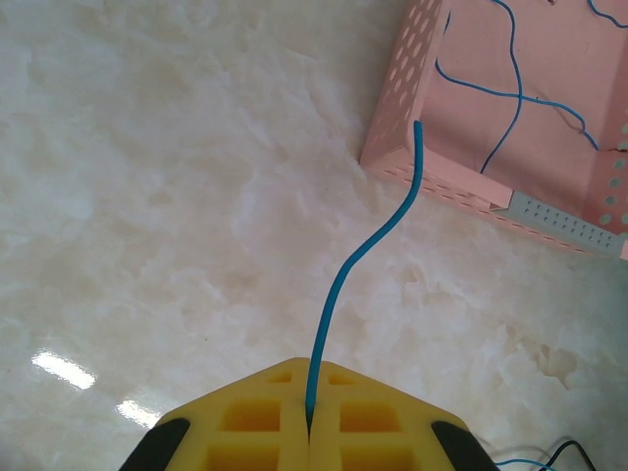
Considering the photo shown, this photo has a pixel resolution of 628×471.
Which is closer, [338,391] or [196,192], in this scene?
[338,391]

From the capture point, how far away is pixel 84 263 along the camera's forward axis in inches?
8.56

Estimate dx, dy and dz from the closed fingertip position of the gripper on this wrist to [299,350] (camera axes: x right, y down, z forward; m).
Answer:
(-0.006, 0.038, 0.155)

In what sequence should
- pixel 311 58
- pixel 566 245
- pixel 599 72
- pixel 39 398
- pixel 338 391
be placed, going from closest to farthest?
1. pixel 338 391
2. pixel 39 398
3. pixel 311 58
4. pixel 566 245
5. pixel 599 72

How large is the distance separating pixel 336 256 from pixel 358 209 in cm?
3.5

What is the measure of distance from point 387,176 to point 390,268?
63 millimetres

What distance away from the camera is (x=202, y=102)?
0.235 metres

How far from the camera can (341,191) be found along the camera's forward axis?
25.7cm

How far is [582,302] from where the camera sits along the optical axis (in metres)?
0.309

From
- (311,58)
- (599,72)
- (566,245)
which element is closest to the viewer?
(311,58)

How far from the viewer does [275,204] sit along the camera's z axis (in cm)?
24.6

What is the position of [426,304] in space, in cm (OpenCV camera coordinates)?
(8.4, 4.7, 27.2)

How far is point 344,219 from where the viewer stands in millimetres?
258

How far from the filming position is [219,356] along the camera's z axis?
236mm

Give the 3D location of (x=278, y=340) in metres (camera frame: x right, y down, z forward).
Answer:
(-0.019, 0.064, 0.245)

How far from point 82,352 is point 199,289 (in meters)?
0.072

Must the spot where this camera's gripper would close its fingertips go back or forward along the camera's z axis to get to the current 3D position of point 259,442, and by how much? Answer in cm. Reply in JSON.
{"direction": "back", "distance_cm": 3.4}

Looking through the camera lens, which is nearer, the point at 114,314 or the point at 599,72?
the point at 114,314

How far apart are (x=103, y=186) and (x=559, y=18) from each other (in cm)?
35.8

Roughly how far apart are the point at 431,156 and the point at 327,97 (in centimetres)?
10.4

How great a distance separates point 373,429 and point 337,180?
0.651ft

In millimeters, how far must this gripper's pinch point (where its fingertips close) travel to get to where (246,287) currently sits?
152

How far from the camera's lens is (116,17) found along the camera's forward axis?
0.223m

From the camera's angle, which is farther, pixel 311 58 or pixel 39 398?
pixel 311 58

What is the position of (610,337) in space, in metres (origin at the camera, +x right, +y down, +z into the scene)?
(0.251, 0.081, 0.316)

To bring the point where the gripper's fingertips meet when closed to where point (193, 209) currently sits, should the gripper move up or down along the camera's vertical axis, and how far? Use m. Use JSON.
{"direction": "up", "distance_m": 0.052}

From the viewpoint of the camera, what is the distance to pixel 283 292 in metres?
0.247
